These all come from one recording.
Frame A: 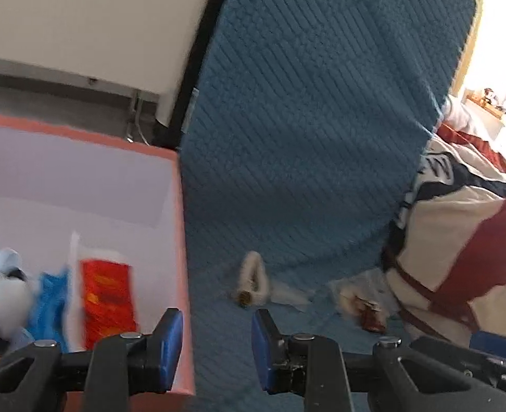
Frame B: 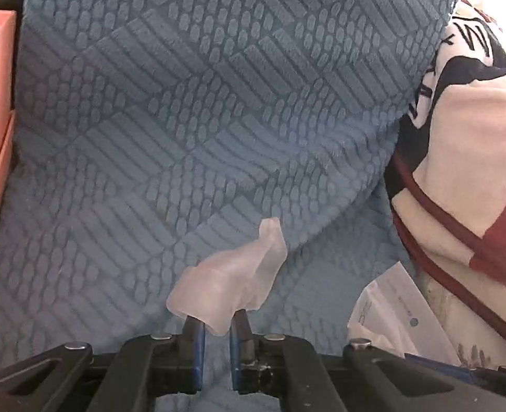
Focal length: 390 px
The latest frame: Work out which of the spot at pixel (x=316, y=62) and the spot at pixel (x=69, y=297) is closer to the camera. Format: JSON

{"estimate": "spot at pixel (x=69, y=297)"}

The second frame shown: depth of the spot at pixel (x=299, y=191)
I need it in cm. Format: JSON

{"estimate_cm": 34.0}

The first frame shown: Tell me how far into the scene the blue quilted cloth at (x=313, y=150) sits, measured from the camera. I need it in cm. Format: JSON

{"estimate_cm": 52.7}

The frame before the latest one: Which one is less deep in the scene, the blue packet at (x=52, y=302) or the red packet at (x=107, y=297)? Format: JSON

{"estimate": "blue packet"}

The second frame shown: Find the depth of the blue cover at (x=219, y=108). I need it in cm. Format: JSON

{"estimate_cm": 31.3}

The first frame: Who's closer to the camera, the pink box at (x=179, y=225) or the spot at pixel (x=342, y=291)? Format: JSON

{"estimate": "pink box at (x=179, y=225)"}

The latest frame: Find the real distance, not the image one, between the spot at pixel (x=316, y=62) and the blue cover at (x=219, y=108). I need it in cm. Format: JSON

{"estimate_cm": 9.1}

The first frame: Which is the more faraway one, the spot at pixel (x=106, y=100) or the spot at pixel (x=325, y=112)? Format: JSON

{"estimate": "spot at pixel (x=106, y=100)"}

